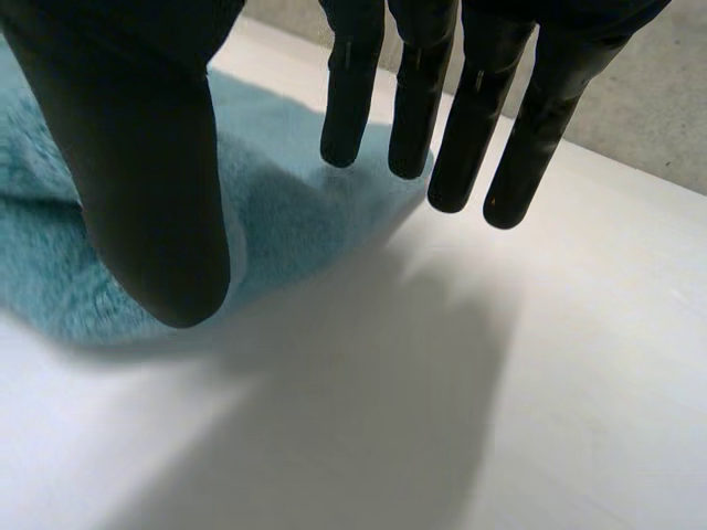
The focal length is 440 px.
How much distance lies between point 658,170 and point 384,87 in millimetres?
358

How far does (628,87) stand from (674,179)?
12.8 cm

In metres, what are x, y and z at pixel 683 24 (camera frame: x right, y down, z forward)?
(0.368, -0.261, 0.477)

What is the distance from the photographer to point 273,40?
61.7 centimetres

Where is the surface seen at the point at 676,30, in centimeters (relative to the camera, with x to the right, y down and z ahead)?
(36.4, -25.8, 48.1)

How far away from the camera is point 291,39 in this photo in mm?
665

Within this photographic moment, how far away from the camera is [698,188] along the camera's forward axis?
52.6 cm

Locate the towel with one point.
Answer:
(275, 210)

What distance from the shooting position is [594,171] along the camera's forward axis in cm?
46.6

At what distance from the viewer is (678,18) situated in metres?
0.477

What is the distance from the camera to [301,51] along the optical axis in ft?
2.002

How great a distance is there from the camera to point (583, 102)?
54.9 cm

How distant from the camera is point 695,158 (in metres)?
0.518
